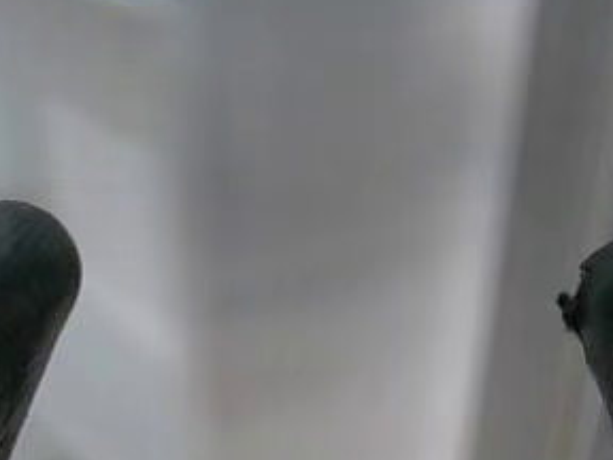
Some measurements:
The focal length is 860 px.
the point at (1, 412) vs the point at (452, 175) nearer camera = the point at (1, 412)
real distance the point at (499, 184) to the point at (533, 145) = 1.2 centimeters
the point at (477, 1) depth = 19.7 centimeters
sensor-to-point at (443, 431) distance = 25.5 centimeters
